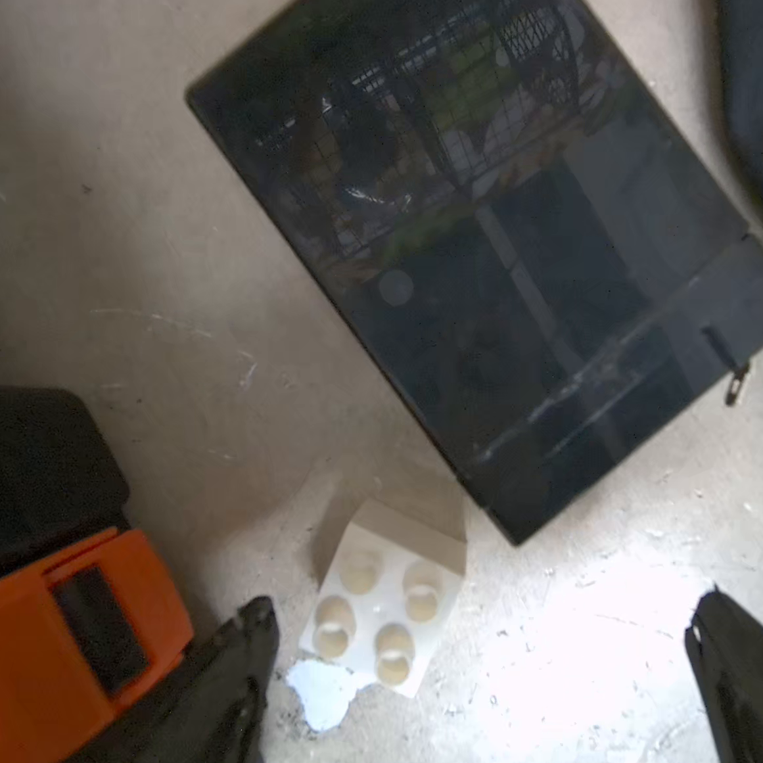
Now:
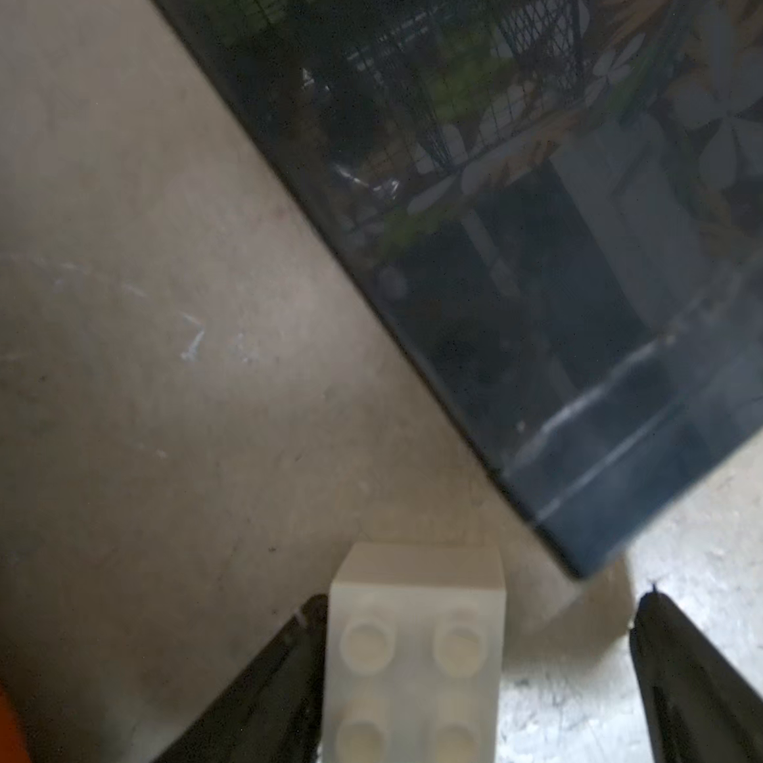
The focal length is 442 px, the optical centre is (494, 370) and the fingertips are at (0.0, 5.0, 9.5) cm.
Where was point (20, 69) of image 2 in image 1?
[119, 169]
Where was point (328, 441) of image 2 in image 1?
[351, 446]
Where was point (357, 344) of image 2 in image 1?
[371, 370]
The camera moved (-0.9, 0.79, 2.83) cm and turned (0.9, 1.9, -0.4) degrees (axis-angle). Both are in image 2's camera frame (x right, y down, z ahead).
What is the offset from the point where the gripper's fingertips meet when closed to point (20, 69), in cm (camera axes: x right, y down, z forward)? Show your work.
Same point in image 1: (119, 169)
Lens distortion: small
Corrected for the turn = (119, 169) rotated by (-0.9, -1.9, 0.4) degrees = (97, 169)
Disparity in y = 169 − 69 = 100 px
Pixels from centre = 169 − 370 = -201 px
Depth = (focal length × move down − pixels from centre × move ahead) ÷ disparity = (442 × 0.79 − (-201) × 2.83) ÷ 100 = (349.18 − (-568.83)) ÷ 100 = 918.01 ÷ 100 = 9.2 cm
Right of the camera ≈ -9.9 cm
Down from the camera ≈ -5.9 cm
From the fingertips = (right, down, depth) − fingertips = (-9.9, -5.9, 9.2) − (0.0, 5.0, 9.5) = (-9.9, -10.9, -0.3) cm
Between the fingers? no
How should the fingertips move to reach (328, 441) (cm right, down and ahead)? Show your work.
Same point in image 1: (351, 446)
Lens distortion: small, but non-square pixels can throw off triangulation
Depth ≈ 10.0 cm
Right of the camera = (x − centre x) × depth ÷ focal length = (328 − 494) × 10.0 ÷ 442 = -3.8 cm
Down from the camera = (y − centre y) × depth ÷ focal length = (441 − 370) × 10.0 ÷ 442 = 1.6 cm
From the fingertips = (right, down, depth) − fingertips = (-3.8, 1.6, 10.0) − (0.0, 5.0, 9.5) = (-3.8, -3.4, 0.5) cm
Between the fingers? no
